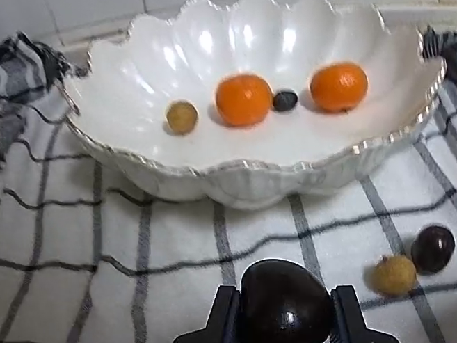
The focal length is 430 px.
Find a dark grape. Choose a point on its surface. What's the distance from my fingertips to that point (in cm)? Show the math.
Where the fingertips would meet: pixel (283, 300), depth ≈ 13.1 cm
Dark grape: pixel (433, 248), depth ≈ 23.0 cm
Forward = object depth - fingertip depth = 23.0 - 13.1 = 9.9 cm
Right of the fingertips ≈ 8.4 cm
Down from the fingertips ≈ -0.1 cm
Distance = sqrt(forward^2 + right^2 + down^2) = sqrt(9.9^2 + 8.4^2 + (-0.1)^2) = 13.0 cm
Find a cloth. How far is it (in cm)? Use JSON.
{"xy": [82, 274], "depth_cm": 24.5}
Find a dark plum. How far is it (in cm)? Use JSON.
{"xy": [284, 318], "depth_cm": 11.0}
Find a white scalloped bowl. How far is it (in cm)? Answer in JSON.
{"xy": [379, 141], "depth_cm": 22.1}
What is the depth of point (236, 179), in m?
0.214
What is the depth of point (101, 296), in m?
0.230
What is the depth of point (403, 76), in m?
0.330
